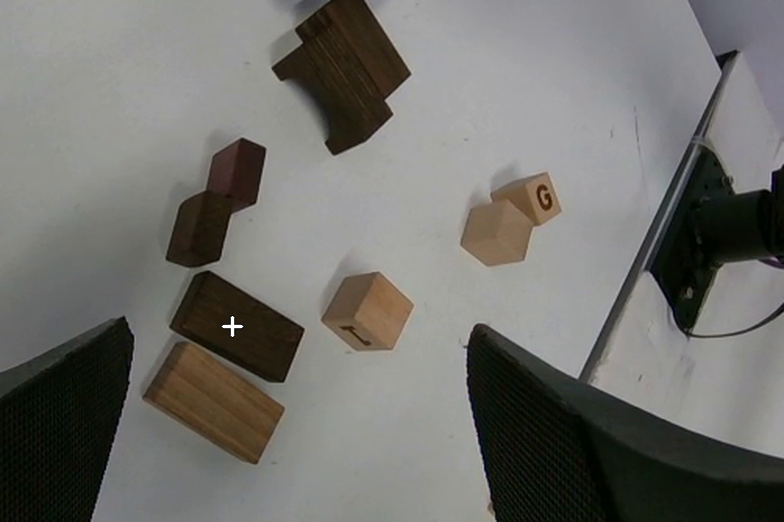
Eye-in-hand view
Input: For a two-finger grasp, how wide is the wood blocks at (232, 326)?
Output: Best guess: 3.1 centimetres.
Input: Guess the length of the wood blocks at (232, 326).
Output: It's about 6.1 centimetres long.
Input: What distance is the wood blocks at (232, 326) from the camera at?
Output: 28.0 centimetres, roughly.
